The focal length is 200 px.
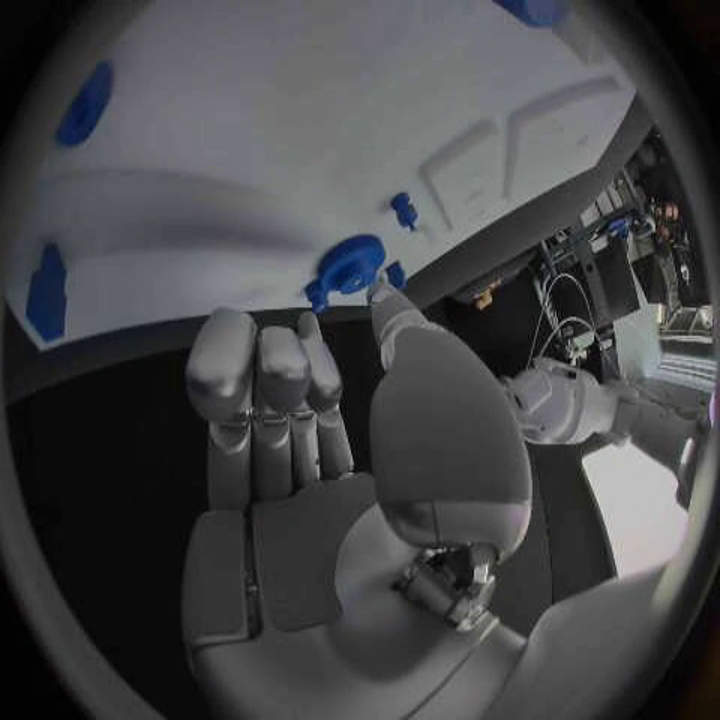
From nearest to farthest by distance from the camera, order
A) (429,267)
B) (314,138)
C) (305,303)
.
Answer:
1. (314,138)
2. (305,303)
3. (429,267)

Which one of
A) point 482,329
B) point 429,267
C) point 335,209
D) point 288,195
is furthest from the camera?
point 482,329

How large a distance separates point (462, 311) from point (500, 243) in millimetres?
2573

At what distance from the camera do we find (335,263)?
0.152m

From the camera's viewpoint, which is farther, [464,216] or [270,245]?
[464,216]

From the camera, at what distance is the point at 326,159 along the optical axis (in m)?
0.078

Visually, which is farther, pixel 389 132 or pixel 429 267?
pixel 429 267

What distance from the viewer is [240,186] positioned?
70 mm

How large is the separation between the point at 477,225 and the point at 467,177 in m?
0.116

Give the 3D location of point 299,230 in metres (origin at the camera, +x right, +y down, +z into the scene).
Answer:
(-0.035, -0.065, 0.116)

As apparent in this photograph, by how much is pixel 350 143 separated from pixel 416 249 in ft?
0.515

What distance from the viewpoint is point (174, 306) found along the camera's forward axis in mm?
107

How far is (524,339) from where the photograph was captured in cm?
198.0

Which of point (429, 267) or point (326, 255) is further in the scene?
point (429, 267)

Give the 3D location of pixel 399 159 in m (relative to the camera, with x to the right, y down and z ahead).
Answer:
(0.025, -0.089, 0.091)

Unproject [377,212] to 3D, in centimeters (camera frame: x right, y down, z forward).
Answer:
(1.6, -8.4, 13.0)

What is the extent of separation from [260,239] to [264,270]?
0.098ft

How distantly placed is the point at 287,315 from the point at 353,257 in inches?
4.59

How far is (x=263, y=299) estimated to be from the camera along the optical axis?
0.167 metres

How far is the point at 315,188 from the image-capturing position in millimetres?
92

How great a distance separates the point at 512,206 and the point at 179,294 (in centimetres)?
33.5

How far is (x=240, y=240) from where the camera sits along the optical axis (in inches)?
3.87

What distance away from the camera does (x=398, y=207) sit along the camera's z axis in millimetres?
120
